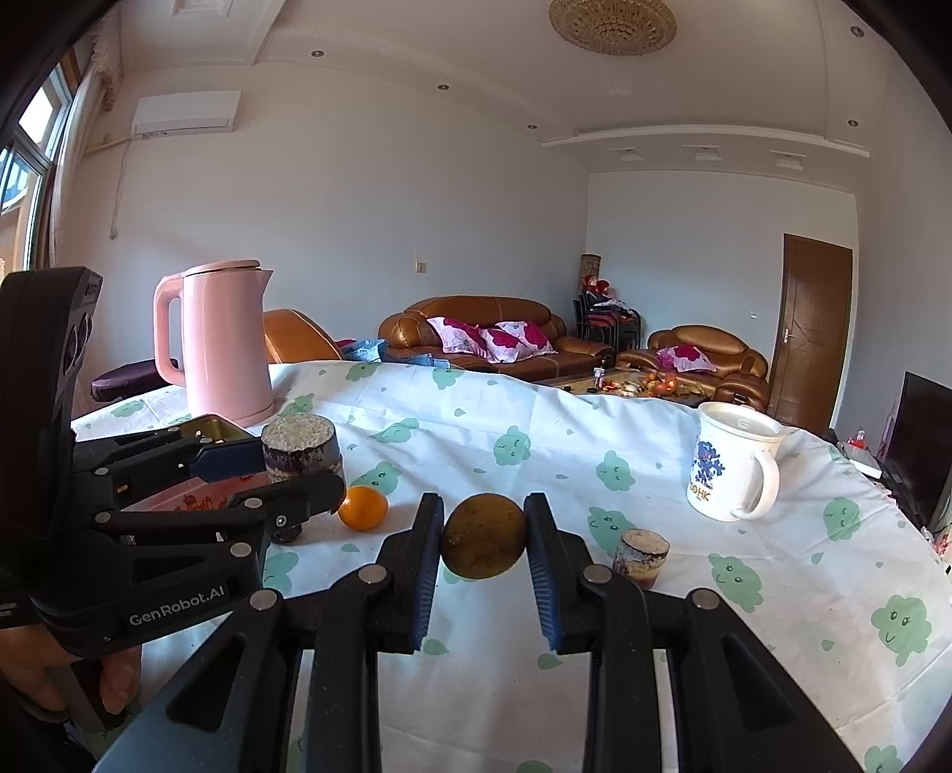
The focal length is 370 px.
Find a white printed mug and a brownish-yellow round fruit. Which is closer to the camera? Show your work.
White printed mug: at (738, 441), depth ≈ 25.9 cm
Brownish-yellow round fruit: at (484, 535), depth ≈ 10.4 cm
Depths: 10.4 < 25.9
Closer: brownish-yellow round fruit
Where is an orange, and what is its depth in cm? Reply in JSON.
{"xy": [365, 505], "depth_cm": 25.9}
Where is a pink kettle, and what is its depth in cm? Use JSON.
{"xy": [226, 379], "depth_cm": 40.2}
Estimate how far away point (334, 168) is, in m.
2.156
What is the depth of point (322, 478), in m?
0.143
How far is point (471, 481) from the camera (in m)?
0.348
